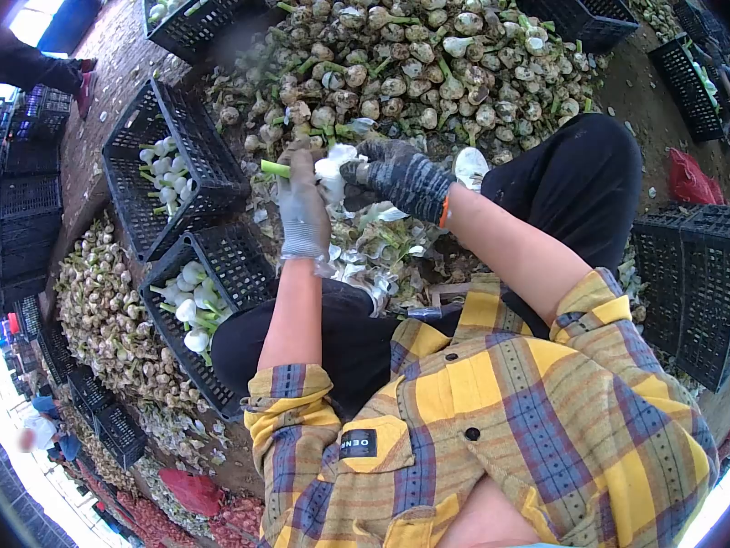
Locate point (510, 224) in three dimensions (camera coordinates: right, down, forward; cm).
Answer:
(14.4, -4.8, 24.8)

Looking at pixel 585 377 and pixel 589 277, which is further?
pixel 589 277

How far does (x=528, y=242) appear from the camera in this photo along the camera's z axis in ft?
0.795

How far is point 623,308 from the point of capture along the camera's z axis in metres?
0.184

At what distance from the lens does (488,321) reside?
0.326 m

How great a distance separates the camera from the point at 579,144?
0.246 meters

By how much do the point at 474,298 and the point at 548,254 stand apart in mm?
142

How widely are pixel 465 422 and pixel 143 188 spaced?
0.971m

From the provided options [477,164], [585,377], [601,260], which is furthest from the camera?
[477,164]

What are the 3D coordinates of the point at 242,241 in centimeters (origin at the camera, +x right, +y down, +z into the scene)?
(-32.1, -8.3, 68.3)

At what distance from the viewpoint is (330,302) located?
1.735ft

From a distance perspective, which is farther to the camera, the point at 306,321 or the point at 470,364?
the point at 306,321

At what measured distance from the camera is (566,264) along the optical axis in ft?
0.749

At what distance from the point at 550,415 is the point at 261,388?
0.914 ft

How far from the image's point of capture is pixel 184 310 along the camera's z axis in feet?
1.883

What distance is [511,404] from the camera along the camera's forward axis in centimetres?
18.5

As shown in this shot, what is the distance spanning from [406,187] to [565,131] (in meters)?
0.246

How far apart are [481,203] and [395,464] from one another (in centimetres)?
25.1

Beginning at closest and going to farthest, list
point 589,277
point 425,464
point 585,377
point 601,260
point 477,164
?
point 585,377, point 425,464, point 589,277, point 601,260, point 477,164

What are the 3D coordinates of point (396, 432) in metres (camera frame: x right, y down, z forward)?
(0.028, 0.139, 0.219)

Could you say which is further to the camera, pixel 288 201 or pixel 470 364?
pixel 288 201

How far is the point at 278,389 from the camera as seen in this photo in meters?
0.271

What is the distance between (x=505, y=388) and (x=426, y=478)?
3.85 inches
